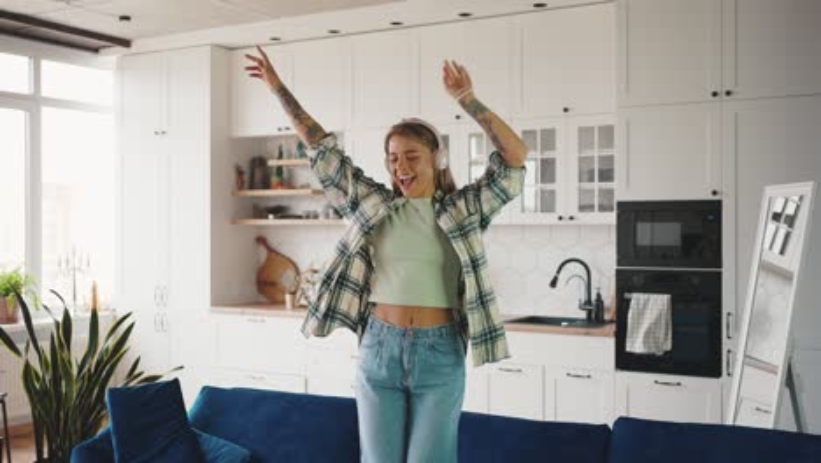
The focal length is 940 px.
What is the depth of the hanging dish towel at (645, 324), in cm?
482.0
